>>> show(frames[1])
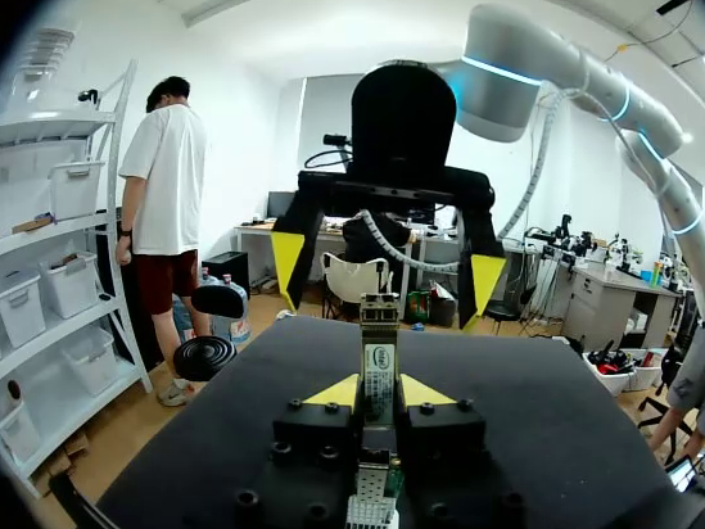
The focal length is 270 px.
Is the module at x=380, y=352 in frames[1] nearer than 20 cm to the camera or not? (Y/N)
Y
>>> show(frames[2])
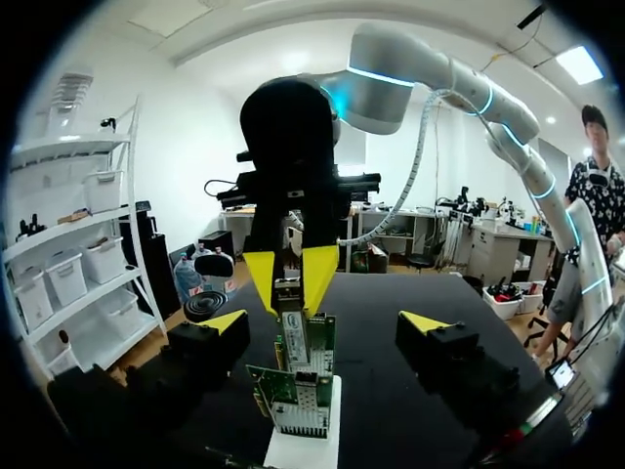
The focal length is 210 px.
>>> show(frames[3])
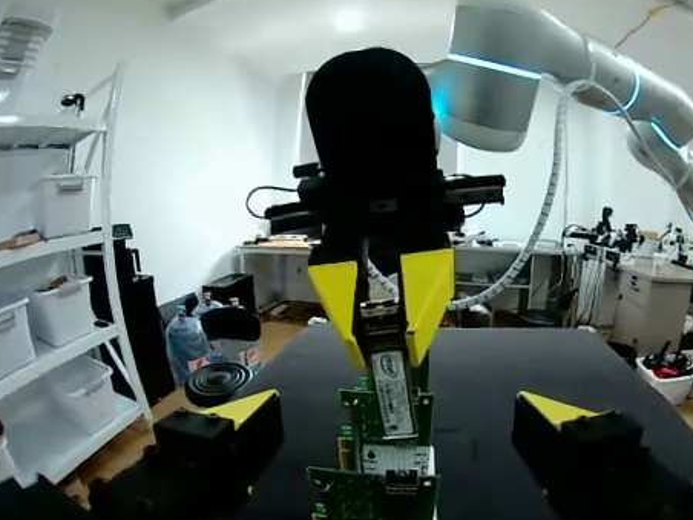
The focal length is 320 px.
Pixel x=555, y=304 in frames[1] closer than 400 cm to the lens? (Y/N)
Y
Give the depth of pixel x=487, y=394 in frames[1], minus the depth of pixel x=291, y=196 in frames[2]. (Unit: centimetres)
18.1 cm
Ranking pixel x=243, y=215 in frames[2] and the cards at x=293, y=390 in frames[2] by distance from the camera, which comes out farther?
Pixel x=243, y=215 in frames[2]
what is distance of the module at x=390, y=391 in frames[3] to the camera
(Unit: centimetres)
11.0 cm
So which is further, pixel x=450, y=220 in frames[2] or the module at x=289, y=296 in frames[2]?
Pixel x=450, y=220 in frames[2]
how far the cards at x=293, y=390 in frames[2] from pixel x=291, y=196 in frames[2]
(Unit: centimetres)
15.5 cm
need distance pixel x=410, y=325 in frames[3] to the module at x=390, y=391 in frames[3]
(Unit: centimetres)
2.7 cm
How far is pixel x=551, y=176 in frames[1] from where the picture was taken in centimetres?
228.7 cm
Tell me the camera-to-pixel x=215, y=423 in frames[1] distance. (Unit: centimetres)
27.2 cm
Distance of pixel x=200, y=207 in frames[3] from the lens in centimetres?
242.6 cm
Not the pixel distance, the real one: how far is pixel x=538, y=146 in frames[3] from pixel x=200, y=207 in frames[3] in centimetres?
304.8 cm
